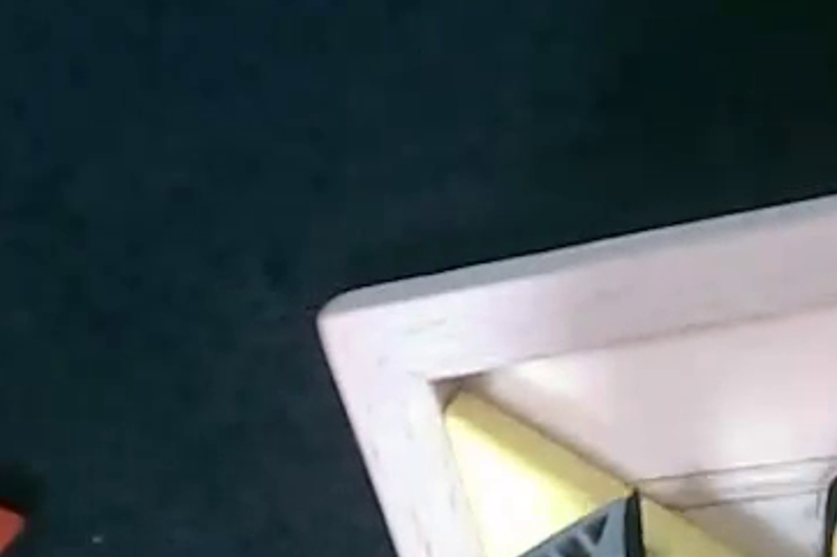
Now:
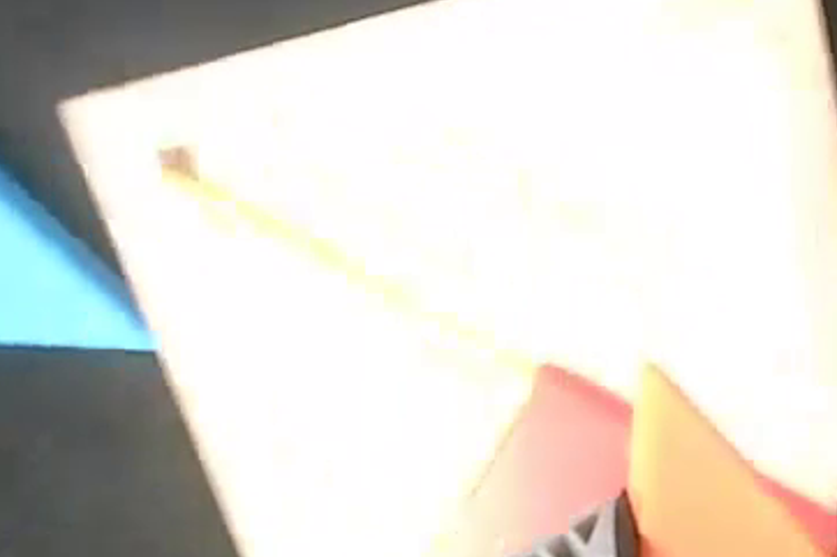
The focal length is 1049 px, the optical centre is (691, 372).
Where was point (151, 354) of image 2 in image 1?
out of view
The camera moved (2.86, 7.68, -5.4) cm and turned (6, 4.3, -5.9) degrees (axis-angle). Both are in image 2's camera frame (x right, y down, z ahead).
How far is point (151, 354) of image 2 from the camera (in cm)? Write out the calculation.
Match in image 1: out of view, so can't triangulate
Depth by eye ≈ 18.3 cm
